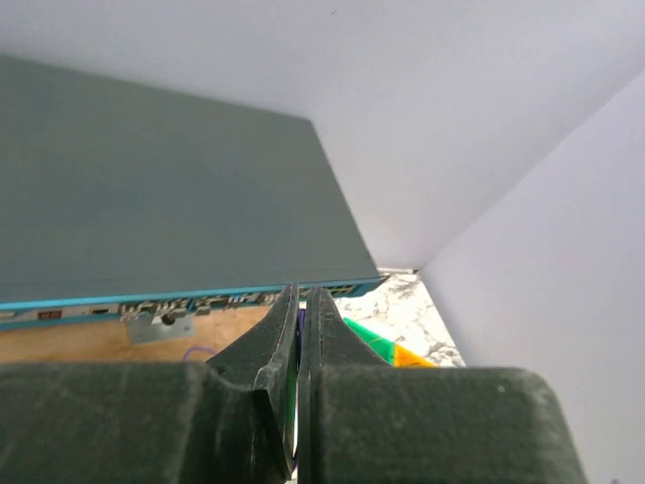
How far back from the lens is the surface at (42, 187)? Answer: 0.344 m
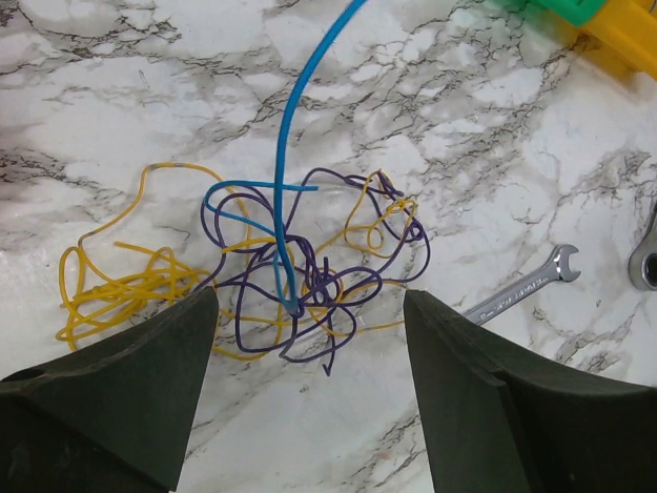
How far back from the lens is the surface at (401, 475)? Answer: 0.248 m
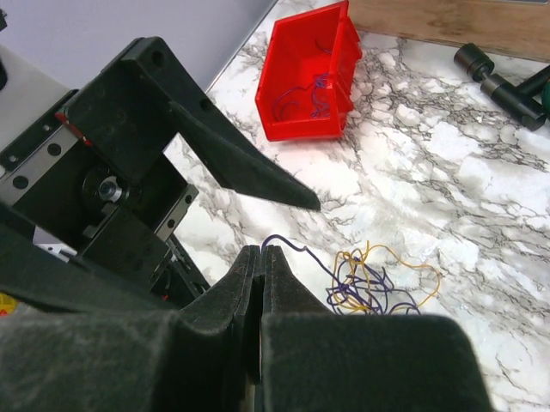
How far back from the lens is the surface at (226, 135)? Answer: 0.180 m
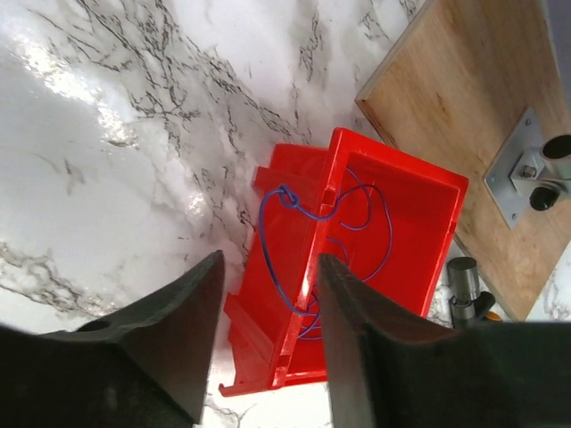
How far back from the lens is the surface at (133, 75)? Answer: 0.186 m
